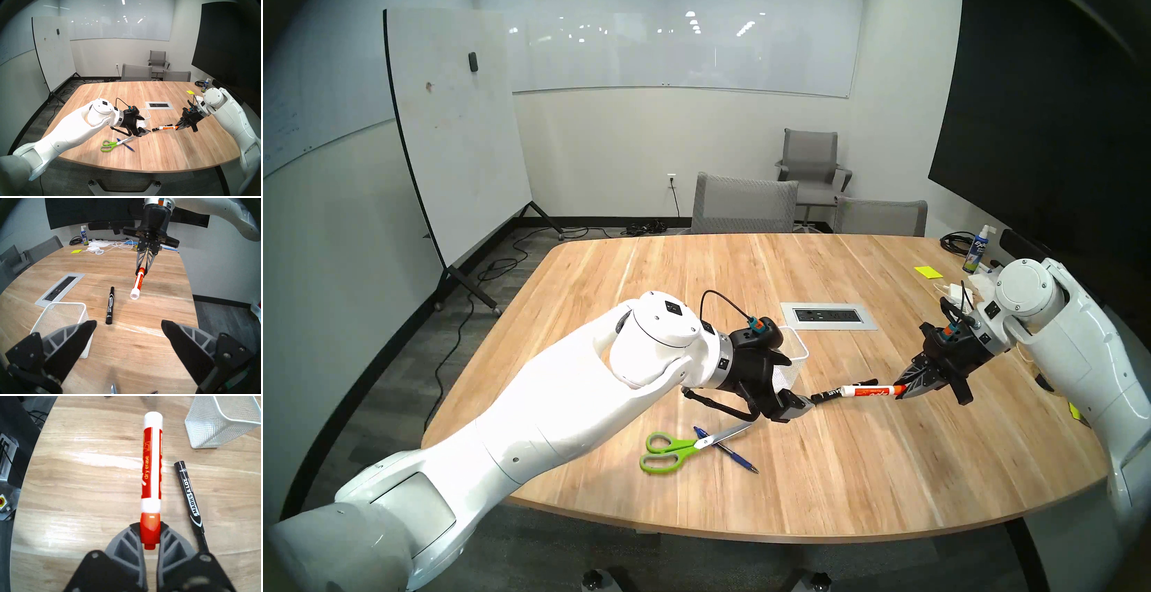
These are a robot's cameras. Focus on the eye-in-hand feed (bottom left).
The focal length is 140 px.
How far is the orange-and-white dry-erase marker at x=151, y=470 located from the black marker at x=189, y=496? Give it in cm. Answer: Around 14.3 cm.
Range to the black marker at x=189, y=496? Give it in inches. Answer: It's about 9.3 in away.
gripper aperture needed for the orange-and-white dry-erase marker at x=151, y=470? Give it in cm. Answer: Somewhere near 1.5 cm.
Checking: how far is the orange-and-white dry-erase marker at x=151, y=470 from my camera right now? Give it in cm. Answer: The depth is 11.3 cm.
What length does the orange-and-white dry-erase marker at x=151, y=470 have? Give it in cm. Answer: Approximately 11.7 cm.
